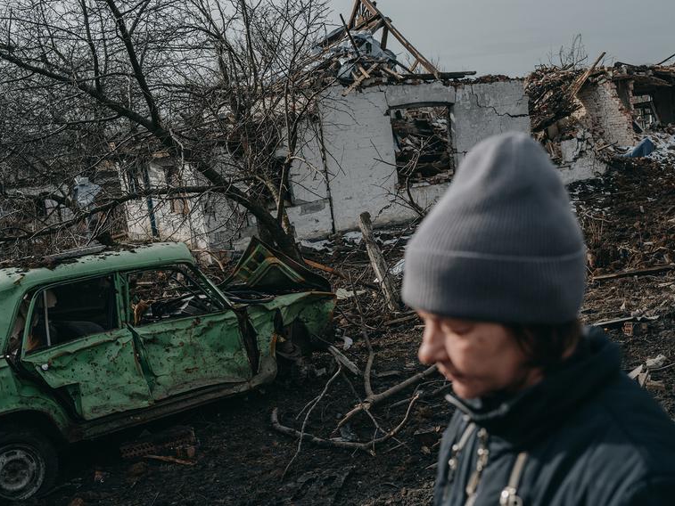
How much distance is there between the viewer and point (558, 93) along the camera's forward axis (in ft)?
66.9

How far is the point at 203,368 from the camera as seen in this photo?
588 centimetres

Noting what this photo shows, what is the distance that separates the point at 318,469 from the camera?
5.21 meters

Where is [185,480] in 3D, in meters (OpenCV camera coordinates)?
(-1.21, 1.81, 5.20)

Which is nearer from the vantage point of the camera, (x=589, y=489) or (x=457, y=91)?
(x=589, y=489)

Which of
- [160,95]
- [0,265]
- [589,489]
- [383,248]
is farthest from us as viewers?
[383,248]

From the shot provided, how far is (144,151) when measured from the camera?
9.06m

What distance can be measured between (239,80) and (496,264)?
8967 millimetres

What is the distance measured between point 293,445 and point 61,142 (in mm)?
6068

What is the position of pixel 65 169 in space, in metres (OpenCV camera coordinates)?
(-4.01, -1.23, 9.63)

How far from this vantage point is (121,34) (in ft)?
25.2

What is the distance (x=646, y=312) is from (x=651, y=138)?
16245mm

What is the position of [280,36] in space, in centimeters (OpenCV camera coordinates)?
(-85, -320, 974)

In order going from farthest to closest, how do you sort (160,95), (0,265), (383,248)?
(383,248) → (160,95) → (0,265)

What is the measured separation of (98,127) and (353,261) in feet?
21.8

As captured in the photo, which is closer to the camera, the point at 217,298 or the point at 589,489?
the point at 589,489

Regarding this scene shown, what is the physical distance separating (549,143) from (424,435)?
51.7 feet

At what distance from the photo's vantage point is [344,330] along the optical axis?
8745 mm

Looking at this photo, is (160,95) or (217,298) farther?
(160,95)

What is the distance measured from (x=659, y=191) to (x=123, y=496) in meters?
16.5

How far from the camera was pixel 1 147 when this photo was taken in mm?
8507

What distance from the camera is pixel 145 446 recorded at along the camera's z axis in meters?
5.58

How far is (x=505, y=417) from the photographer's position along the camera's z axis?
1.22 meters
